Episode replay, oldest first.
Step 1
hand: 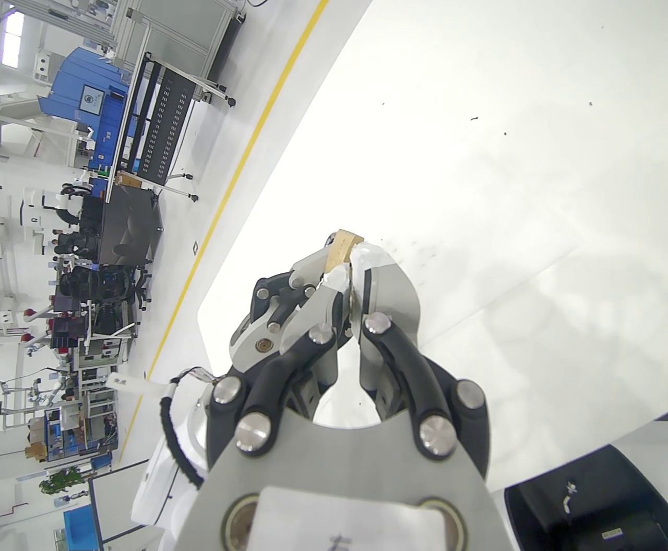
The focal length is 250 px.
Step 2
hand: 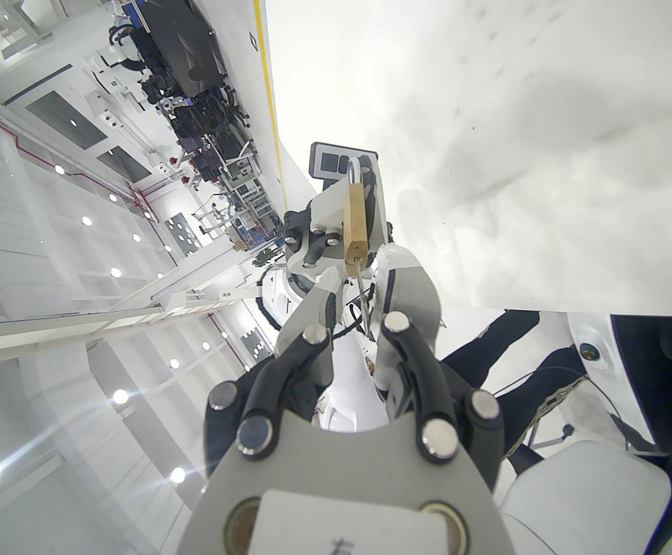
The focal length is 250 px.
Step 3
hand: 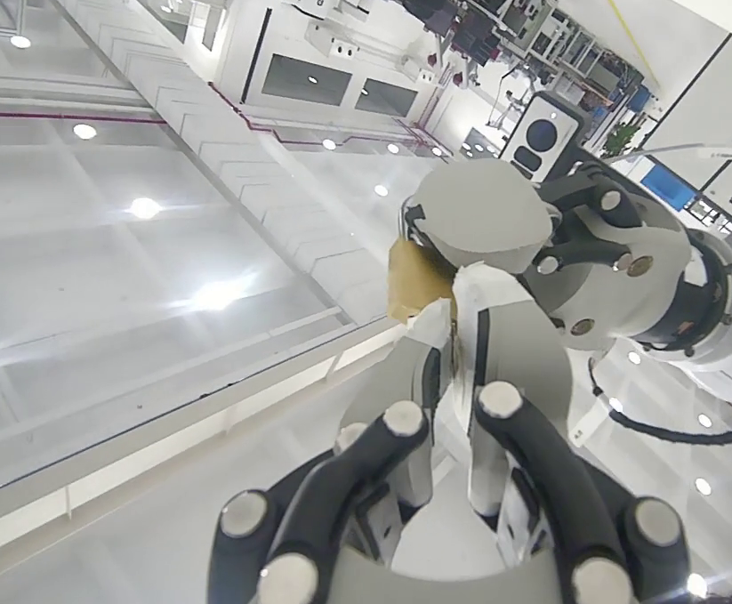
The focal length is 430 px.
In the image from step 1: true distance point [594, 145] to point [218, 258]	239.4 centimeters.
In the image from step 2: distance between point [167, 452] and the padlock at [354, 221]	661.3 centimeters.
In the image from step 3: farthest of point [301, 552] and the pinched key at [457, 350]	The pinched key at [457, 350].
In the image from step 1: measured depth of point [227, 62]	241.3 centimeters.
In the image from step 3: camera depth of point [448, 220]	15.5 centimeters.
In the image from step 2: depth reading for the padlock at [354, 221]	15.6 centimeters.
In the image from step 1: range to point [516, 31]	24.7 centimeters.
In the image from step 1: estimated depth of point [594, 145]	21.0 centimeters.
